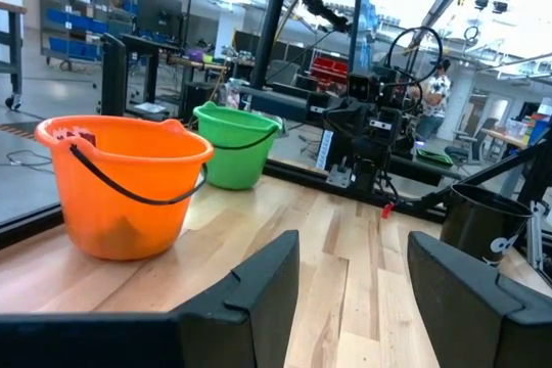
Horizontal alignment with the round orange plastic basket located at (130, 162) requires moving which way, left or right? left
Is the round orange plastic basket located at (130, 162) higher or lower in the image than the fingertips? Higher.
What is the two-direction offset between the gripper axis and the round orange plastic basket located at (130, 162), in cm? Left 18.7 cm, then down 2.5 cm.
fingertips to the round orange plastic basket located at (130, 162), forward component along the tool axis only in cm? About 19.1 cm.
